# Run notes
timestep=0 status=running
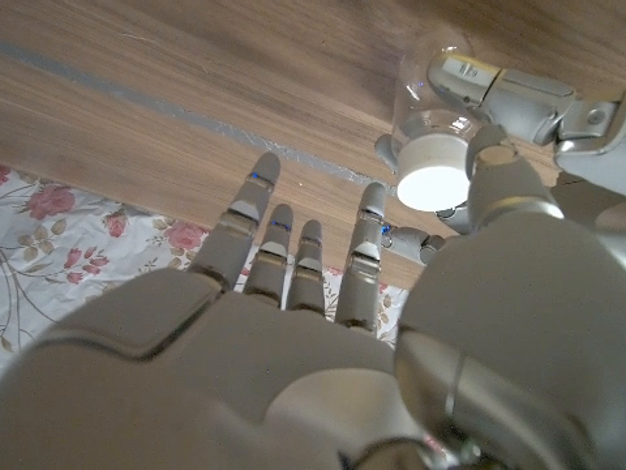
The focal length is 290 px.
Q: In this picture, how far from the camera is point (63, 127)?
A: The distance between the lens and point (63, 127) is 38.0 cm.
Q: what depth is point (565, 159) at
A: The camera is separated from point (565, 159) by 11.2 cm.
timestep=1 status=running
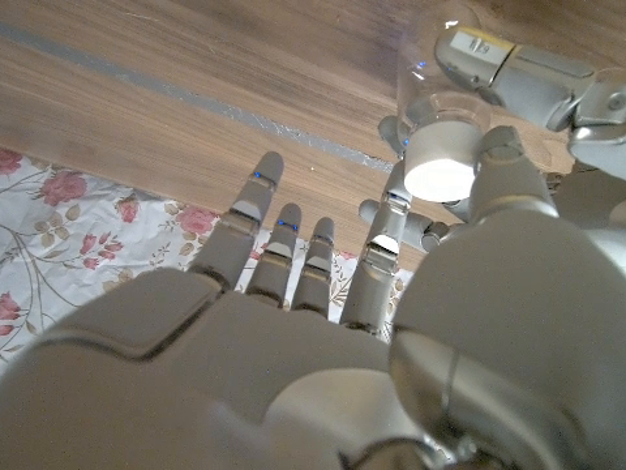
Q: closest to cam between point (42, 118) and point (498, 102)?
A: Between point (42, 118) and point (498, 102), the one closer to the camera is point (498, 102).
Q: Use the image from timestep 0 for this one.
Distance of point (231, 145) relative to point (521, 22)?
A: Point (521, 22) and point (231, 145) sit about 27.9 cm from each other.
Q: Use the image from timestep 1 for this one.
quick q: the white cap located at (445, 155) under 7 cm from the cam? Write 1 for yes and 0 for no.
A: 0
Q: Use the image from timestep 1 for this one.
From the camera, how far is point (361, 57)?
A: Seen from the camera, point (361, 57) lies at a depth of 23.0 cm.
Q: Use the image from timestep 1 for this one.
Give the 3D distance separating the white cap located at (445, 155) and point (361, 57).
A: Measured in 3D, the distance from the white cap located at (445, 155) to point (361, 57) is 14.3 cm.
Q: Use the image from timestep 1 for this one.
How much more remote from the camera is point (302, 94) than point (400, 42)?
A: The depth of point (302, 94) exceeds that of point (400, 42) by 6.2 cm.
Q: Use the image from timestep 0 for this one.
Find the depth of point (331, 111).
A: The distance from the camera to point (331, 111) comes out to 27.2 cm.
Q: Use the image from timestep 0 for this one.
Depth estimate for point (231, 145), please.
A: Point (231, 145) appears at a camera distance of 34.2 cm.
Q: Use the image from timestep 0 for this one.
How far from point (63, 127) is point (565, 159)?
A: The Euclidean distance from point (565, 159) to point (63, 127) measures 49.0 cm.
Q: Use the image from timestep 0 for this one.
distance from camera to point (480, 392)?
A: Measured from the camera, point (480, 392) is 4.2 cm away.
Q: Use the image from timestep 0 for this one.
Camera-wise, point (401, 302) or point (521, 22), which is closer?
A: When point (401, 302) and point (521, 22) are compared by distance to the camera, the closer is point (521, 22).
